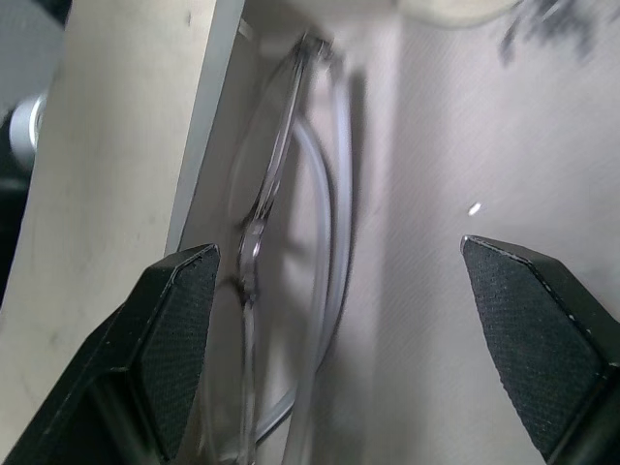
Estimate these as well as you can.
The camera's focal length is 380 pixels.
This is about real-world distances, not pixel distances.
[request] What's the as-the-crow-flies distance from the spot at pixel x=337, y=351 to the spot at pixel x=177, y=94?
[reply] Best guess: 3.5 inches.
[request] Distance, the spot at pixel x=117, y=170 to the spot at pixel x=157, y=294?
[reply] I'd say 2.5 inches.
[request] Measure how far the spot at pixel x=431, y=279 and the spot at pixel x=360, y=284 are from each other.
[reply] approx 0.8 inches
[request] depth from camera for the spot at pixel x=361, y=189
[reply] That's 4.6 inches.
